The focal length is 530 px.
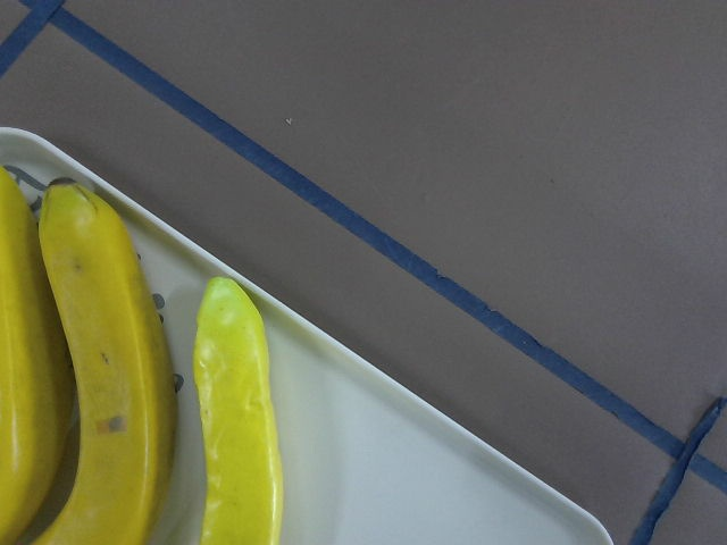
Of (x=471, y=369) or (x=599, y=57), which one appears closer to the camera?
(x=471, y=369)

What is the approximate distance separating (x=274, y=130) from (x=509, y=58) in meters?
0.133

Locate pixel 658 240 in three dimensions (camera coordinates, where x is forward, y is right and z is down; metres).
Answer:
(0.288, 0.161, -0.019)

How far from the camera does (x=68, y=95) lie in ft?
0.837

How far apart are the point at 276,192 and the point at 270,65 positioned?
0.066 meters

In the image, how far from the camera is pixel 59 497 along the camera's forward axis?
231 mm

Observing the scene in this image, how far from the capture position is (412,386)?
0.264m

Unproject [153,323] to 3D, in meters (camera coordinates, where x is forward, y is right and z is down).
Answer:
(0.236, -0.094, 0.021)

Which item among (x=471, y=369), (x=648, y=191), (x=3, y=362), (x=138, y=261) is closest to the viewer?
(x=3, y=362)

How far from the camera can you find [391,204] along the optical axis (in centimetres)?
27.1

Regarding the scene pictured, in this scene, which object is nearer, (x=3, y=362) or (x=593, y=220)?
(x=3, y=362)

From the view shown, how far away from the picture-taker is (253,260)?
0.854 feet

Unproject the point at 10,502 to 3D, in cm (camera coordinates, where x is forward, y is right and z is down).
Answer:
(21.1, -14.2, 9.1)

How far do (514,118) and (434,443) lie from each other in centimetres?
17.5

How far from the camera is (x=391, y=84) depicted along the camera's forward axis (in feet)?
0.906

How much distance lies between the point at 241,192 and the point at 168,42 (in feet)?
0.274

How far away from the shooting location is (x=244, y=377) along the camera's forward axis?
0.227 m

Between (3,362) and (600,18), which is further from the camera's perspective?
(600,18)

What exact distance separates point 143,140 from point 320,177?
8.8cm

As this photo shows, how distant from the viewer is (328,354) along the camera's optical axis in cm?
25.8

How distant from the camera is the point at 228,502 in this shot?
223mm

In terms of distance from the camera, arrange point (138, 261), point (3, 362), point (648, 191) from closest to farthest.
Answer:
point (3, 362)
point (138, 261)
point (648, 191)

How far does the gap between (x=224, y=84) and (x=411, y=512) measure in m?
0.231
